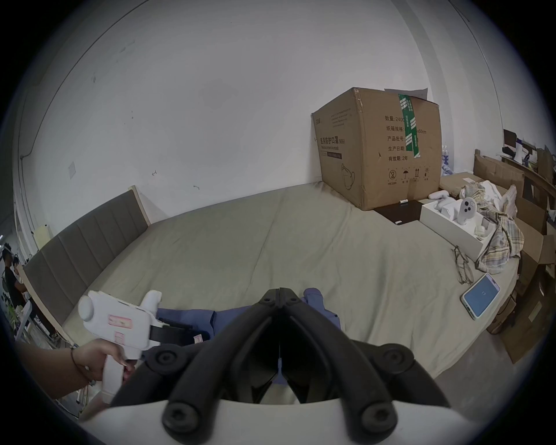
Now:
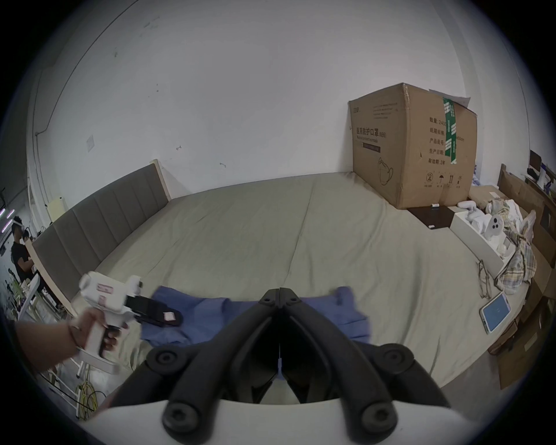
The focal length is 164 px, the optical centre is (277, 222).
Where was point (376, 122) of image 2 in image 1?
[335, 130]
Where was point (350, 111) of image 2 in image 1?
[314, 123]
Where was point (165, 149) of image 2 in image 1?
[142, 175]
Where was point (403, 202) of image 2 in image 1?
[368, 203]
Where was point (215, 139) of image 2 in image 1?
[188, 163]
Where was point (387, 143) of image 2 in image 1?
[347, 148]
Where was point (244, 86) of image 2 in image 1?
[211, 109]
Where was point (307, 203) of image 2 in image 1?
[273, 217]
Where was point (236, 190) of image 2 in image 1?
[209, 211]
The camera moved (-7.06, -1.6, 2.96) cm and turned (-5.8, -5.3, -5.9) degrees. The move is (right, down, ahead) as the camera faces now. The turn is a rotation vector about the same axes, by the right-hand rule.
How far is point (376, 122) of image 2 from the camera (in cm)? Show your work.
Match in image 1: (335, 130)
Lens distortion: too large to triangulate
Depth ≈ 59.1 cm
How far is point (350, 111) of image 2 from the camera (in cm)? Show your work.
Match in image 1: (314, 123)
Lens distortion: too large to triangulate
Depth ≈ 85.4 cm
